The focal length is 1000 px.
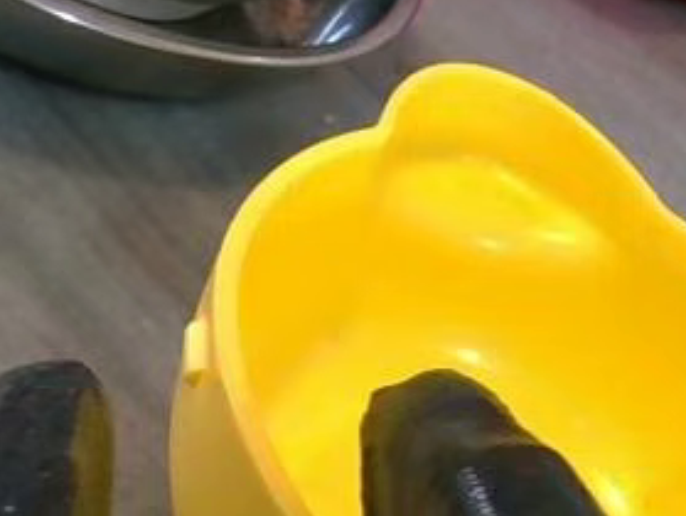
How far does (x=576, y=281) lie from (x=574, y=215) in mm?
12

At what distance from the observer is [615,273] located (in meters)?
0.194

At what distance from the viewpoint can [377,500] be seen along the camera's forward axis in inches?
4.00

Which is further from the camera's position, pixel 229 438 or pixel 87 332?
pixel 87 332

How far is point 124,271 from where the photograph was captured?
0.634ft

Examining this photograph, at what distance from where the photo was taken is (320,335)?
18.4 centimetres

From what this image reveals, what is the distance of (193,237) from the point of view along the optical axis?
0.682 feet

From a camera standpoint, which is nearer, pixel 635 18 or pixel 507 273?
pixel 507 273

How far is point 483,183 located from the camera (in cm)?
19.1

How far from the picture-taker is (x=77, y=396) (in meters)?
0.087

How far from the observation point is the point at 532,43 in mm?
355

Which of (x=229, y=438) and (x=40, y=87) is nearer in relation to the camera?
(x=229, y=438)

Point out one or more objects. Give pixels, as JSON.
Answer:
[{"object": "yellow bowl", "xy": [576, 438]}]

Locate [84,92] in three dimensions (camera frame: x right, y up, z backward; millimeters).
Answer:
(-58, 38, -225)

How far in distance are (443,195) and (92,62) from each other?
78 mm

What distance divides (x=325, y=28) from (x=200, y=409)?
0.152 m

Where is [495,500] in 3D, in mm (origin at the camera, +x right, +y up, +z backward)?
(11, -17, -72)

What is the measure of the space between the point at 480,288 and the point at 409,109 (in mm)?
41
